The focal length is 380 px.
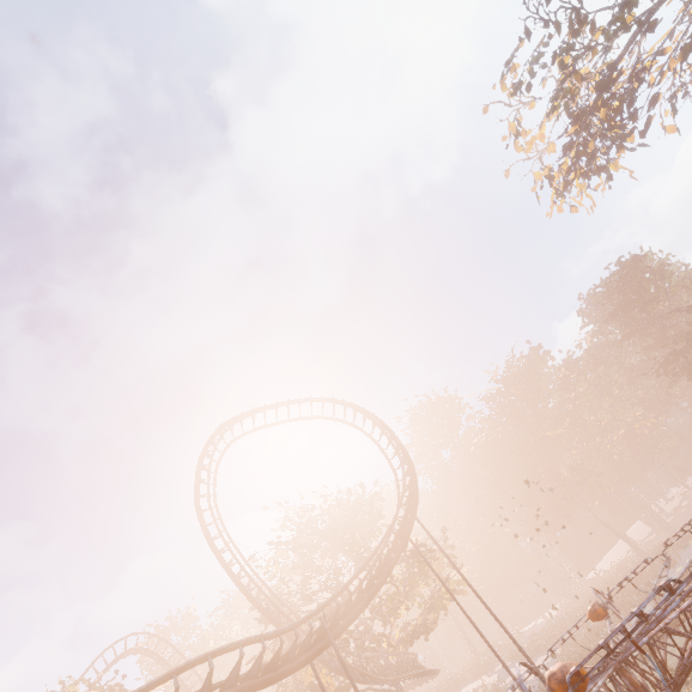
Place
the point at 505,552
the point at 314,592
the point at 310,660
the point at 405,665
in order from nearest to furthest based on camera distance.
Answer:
the point at 310,660
the point at 314,592
the point at 405,665
the point at 505,552

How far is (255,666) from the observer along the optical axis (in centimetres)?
1282

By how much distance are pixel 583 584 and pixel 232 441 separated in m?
88.3

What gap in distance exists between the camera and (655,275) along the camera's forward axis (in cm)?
5359

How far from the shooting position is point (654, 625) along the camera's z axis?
7396mm

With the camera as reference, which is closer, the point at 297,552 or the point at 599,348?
the point at 297,552

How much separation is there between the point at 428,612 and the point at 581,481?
1497 inches

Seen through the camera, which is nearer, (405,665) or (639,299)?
(405,665)

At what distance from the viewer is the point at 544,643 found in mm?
40710

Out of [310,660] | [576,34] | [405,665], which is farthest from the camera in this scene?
[405,665]

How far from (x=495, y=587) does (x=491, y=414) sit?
28.1 m

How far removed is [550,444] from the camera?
195 ft

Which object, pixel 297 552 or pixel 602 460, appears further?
pixel 602 460

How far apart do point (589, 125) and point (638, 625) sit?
31.8 m

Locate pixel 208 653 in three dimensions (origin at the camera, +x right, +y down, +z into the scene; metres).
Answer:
(-4.37, 9.81, 11.72)

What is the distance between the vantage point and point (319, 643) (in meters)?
15.1

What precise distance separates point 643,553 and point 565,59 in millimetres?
59121

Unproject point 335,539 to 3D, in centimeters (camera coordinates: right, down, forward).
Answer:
(-77, 1442, 2783)

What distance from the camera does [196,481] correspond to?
2344 cm

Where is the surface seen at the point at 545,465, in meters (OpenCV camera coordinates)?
(33.34, 20.20, 64.35)

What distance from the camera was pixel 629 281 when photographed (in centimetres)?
5510

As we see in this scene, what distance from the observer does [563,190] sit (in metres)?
27.9

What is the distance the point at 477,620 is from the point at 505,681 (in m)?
42.9
